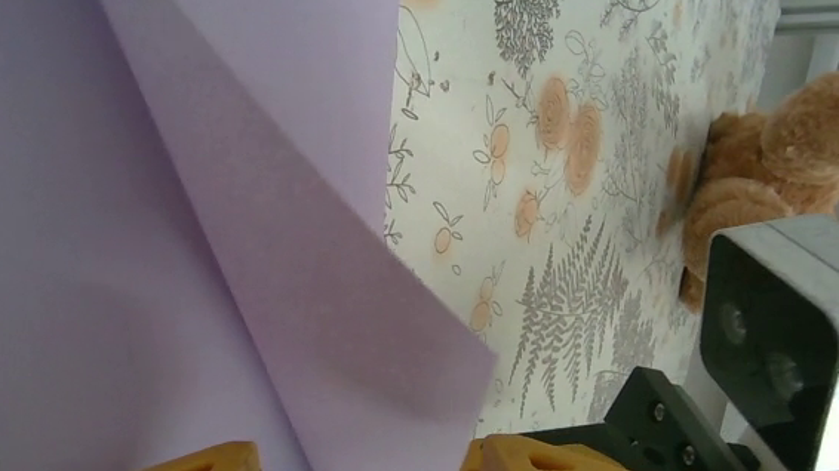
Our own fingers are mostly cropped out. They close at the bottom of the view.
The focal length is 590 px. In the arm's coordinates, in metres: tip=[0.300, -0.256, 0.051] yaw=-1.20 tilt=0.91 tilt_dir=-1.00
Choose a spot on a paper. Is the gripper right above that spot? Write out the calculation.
Paper: pixel (119, 360)
Going straight down, the gripper lands at: (224, 395)
Gap right in the image ≈ -0.020 m
Gap up in the image ≈ 0.015 m
Image right, in the arm's axes = (cos(yaw), sin(yaw)) = (cos(-1.20), sin(-1.20)) = (0.362, -0.932)
Image up, in the arm's axes = (-sin(yaw), cos(yaw)) = (0.932, 0.362)
Move = gap right × image right + gap up × image up = -0.020 × (0.362, -0.932) + 0.015 × (0.932, 0.362) = (0.007, 0.024) m
Goal = tip + move = (0.300, -0.256) + (0.007, 0.024) = (0.307, -0.232) m
Length of the move = √(0.007² + 0.024²) = 0.025 m
Lined up (within 0.02 m)? 0.025 ≥ 0.02, so no
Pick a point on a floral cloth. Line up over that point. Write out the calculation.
Floral cloth: pixel (580, 30)
Going straight down, the gripper lands at: (224, 395)
Gap right in the image ≈ 0.180 m
Gap up in the image ≈ 0.076 m
Image right, in the arm's axes = (cos(yaw), sin(yaw)) = (cos(-1.20), sin(-1.20)) = (0.362, -0.932)
Image up, in the arm's axes = (-sin(yaw), cos(yaw)) = (0.932, 0.362)
Move = gap right × image right + gap up × image up = 0.180 × (0.362, -0.932) + 0.076 × (0.932, 0.362) = (0.136, -0.140) m
Goal = tip + move = (0.300, -0.256) + (0.136, -0.140) = (0.436, -0.396) m
Length of the move = √(0.136² + (-0.140)²) = 0.195 m
Lined up already (within 0.02 m)? 0.195 ≥ 0.02, so no
